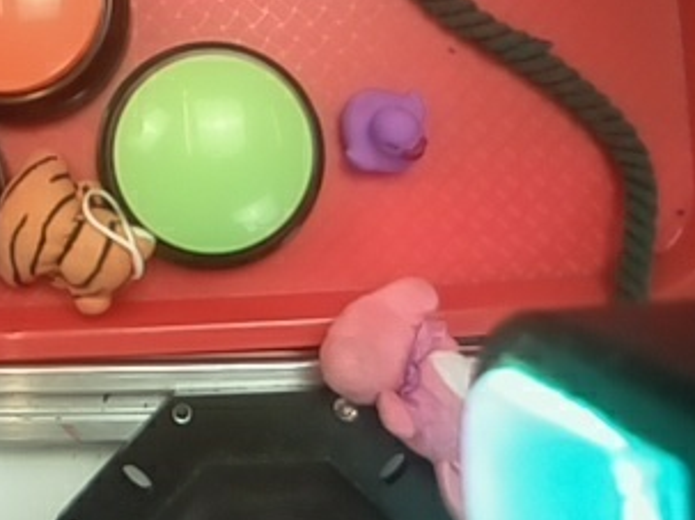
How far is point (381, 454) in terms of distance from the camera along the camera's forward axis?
0.956ft

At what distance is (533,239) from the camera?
32.9cm

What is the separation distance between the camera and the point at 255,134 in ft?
0.885

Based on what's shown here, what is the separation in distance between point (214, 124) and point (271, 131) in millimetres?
21

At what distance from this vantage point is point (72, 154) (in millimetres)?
286

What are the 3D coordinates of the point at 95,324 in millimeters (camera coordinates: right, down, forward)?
(-98, 27, 293)

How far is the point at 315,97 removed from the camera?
0.305 metres

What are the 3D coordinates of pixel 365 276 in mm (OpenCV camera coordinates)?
(8, 7, 316)

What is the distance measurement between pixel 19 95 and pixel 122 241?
0.220 ft

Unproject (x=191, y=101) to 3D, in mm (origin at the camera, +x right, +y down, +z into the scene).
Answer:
(-54, -56, 264)

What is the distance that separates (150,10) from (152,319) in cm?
12.4

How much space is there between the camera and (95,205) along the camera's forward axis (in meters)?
0.269

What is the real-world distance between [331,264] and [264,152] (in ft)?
0.202

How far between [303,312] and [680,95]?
0.183m

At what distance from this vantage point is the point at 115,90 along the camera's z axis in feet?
0.908

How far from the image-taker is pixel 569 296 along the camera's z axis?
0.325 metres

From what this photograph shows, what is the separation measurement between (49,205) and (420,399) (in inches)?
5.84

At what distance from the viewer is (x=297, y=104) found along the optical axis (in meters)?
0.275
